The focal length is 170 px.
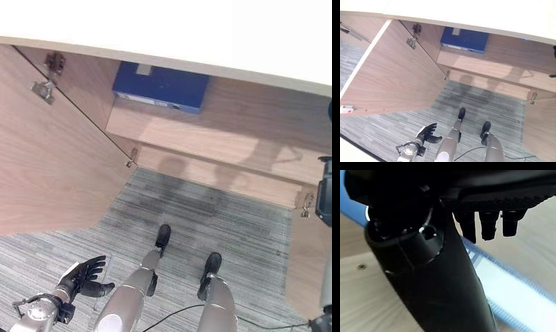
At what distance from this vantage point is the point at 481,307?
7.9 centimetres

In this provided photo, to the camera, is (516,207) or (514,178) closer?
(514,178)

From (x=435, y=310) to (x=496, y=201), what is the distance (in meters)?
0.049

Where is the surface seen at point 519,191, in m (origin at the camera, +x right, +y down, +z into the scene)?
(0.024, -0.020, 0.057)

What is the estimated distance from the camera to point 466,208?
7.2cm

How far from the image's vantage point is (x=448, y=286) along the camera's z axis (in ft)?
0.215

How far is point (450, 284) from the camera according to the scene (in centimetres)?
6.5

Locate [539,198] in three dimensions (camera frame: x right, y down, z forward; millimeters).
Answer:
(36, -21, 65)

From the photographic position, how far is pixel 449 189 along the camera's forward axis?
0.185 feet

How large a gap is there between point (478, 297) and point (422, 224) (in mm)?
41

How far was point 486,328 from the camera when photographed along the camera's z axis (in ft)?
0.269

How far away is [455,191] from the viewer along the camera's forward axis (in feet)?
0.186

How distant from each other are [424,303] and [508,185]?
0.052 metres

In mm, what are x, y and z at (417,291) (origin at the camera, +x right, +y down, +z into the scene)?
(-11, 14, 64)

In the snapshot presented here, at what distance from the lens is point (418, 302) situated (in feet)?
0.219

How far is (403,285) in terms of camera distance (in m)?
0.063

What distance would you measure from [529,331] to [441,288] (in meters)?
0.096
